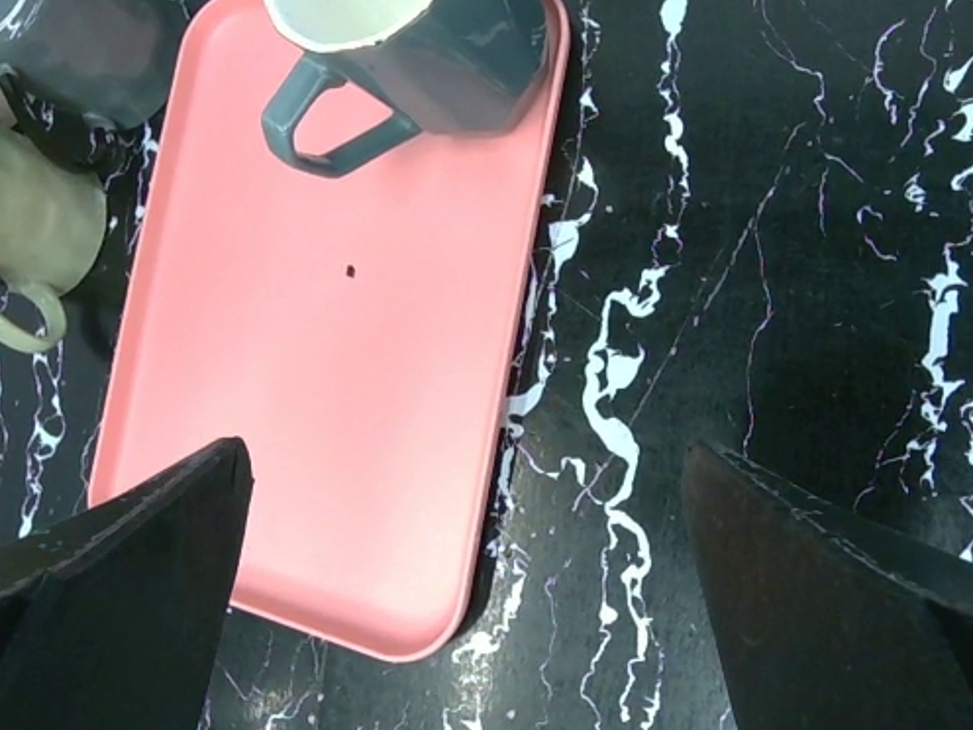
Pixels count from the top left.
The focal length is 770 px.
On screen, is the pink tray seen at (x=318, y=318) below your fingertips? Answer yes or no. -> no
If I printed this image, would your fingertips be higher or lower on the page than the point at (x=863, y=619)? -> higher
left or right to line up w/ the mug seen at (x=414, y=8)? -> left
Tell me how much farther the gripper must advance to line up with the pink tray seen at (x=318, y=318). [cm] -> about 17.2 centimeters
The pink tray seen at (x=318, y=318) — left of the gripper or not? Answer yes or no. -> yes
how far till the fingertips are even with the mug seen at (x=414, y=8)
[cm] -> about 15.3 centimeters
